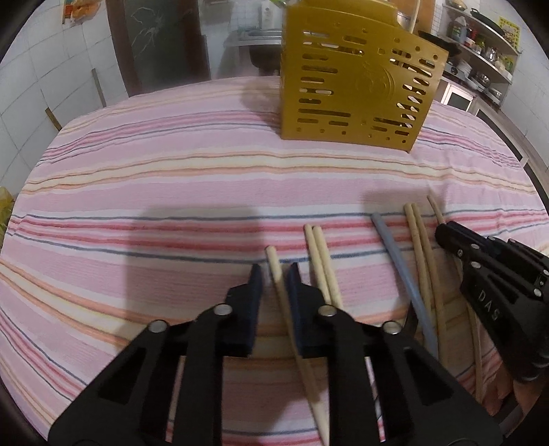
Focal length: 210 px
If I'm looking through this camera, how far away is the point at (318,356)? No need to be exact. 66 millimetres.
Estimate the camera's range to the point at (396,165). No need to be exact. 180 millimetres.
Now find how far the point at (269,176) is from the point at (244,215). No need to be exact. 41 millimetres.
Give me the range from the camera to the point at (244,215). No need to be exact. 144 millimetres.
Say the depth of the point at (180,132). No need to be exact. 198 millimetres.
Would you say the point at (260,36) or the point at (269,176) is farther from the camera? The point at (260,36).
